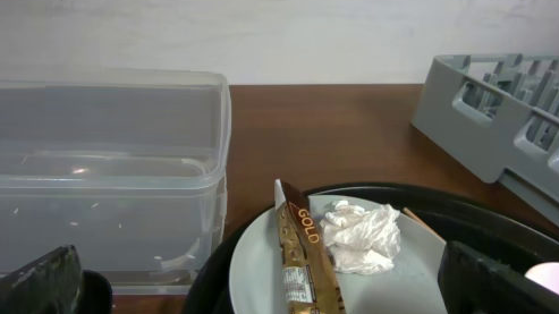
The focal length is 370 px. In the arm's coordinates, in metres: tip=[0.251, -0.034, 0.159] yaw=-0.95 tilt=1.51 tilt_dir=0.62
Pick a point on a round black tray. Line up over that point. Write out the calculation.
Round black tray: at (516, 244)
Spot straight below the gripper: below the picture
Offset right in the picture ≈ 0.249 m
Offset up in the picture ≈ 0.181 m
Picture right, in the arm's axes = (cos(yaw), sin(yaw)) = (cos(-0.95), sin(-0.95)) = (0.582, -0.813)
Picture up, in the arm's axes = (-sin(yaw), cos(yaw)) = (0.813, 0.582)
Move = offset right · picture right + offset up · picture up = 0.249 · (0.582, -0.813) + 0.181 · (0.813, 0.582) = (0.292, -0.097) m
New position = tip + move = (0.251, -0.034) + (0.292, -0.097) = (0.543, -0.131) m
Length of the move = √(0.292² + (-0.097)²) = 0.308 m
Lined up to begin with (within 0.02 m)? 0.308 ≥ 0.02, so no
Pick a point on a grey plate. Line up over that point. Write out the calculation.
Grey plate: at (392, 300)
Spot straight below the gripper: below the picture
Offset right in the picture ≈ 0.111 m
Offset up in the picture ≈ 0.115 m
Picture right, in the arm's axes = (cos(yaw), sin(yaw)) = (cos(-0.95), sin(-0.95)) = (0.582, -0.813)
Picture up, in the arm's axes = (-sin(yaw), cos(yaw)) = (0.813, 0.582)
Move = offset right · picture right + offset up · picture up = 0.111 · (0.582, -0.813) + 0.115 · (0.813, 0.582) = (0.158, -0.023) m
New position = tip + move = (0.251, -0.034) + (0.158, -0.023) = (0.409, -0.057) m
Length of the move = √(0.158² + (-0.023)²) = 0.160 m
Lined up to begin with (within 0.02 m)? 0.160 ≥ 0.02, so no
